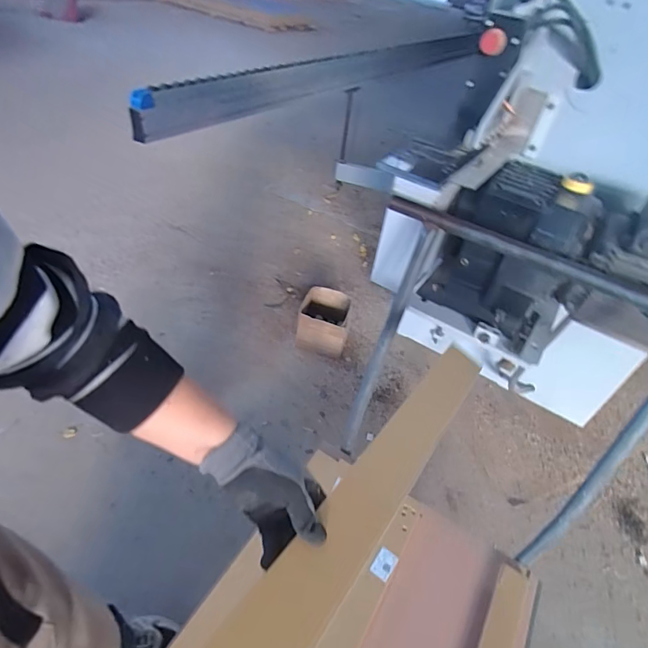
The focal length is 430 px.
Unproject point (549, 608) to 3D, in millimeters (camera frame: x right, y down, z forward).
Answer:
(602, 759, 1142)

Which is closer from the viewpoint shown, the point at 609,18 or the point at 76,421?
the point at 609,18

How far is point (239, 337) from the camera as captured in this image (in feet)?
5.604

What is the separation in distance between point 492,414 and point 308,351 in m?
0.738

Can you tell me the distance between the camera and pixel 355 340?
5.857ft

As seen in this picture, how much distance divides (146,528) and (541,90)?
1522 millimetres

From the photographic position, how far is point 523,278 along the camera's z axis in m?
0.923

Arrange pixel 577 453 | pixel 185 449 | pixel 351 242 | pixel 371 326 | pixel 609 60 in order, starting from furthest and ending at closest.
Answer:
pixel 351 242, pixel 371 326, pixel 577 453, pixel 609 60, pixel 185 449

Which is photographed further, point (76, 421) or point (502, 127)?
point (76, 421)

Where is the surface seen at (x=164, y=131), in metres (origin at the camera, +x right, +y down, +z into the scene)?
(-0.401, -0.485, 1.077)

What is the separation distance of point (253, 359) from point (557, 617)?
122.4cm

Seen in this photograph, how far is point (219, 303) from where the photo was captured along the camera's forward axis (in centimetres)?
184.3

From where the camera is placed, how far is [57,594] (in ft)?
1.560

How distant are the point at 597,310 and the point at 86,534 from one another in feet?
4.567

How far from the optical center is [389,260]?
3.271ft

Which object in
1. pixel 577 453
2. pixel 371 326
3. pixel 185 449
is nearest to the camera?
pixel 185 449

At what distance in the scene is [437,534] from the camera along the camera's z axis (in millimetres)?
1002

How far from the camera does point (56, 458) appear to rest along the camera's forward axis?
128.9 cm

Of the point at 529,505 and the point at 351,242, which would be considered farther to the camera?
the point at 351,242

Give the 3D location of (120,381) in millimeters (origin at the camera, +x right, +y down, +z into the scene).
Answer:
(-185, 52, 387)

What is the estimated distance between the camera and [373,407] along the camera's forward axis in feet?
5.113

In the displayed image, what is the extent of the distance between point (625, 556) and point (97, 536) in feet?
4.995

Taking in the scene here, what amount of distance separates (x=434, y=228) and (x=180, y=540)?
1056 millimetres
